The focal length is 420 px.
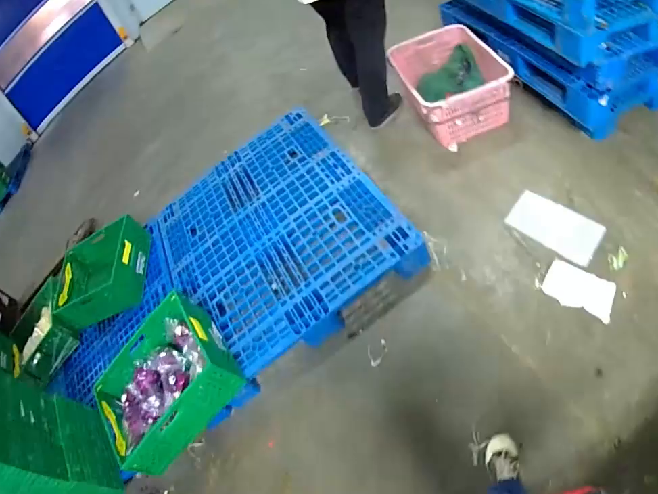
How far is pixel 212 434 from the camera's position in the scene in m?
1.427

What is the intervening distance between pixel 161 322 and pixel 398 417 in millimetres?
911

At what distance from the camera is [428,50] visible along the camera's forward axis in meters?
1.763

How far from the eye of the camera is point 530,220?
4.493 ft

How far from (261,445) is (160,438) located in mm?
371

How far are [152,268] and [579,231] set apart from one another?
5.759 feet

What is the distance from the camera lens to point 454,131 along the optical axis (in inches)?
63.15

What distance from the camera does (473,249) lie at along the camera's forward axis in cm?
142.0

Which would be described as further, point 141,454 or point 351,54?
point 351,54

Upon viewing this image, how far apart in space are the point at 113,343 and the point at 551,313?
5.794ft

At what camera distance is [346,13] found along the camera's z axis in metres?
1.561

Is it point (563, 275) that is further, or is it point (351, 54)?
point (351, 54)

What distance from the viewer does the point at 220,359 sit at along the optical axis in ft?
4.326

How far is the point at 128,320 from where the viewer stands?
1.694 m

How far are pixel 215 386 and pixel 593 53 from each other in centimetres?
167.2

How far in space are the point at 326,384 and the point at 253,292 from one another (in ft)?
1.414

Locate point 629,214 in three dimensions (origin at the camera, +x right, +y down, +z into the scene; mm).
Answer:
(1064, -132, 1214)

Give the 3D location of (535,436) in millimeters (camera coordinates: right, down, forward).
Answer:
(578, 565, 1023)

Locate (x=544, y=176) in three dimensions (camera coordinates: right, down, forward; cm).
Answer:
(81.9, -28.8, 144.4)

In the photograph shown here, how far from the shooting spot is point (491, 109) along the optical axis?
1537mm
